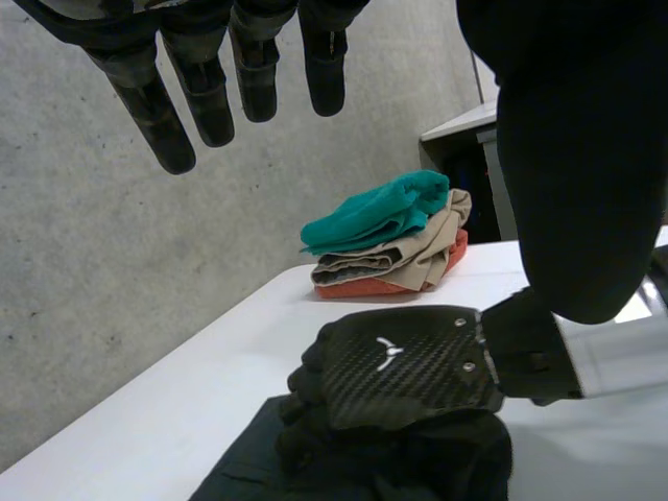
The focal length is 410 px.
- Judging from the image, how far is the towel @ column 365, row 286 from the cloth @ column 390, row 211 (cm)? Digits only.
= 13.7
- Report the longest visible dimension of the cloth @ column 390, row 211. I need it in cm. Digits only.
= 23.9
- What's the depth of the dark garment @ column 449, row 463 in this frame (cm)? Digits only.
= 19.9
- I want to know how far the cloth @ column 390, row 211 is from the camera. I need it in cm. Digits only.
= 56.9
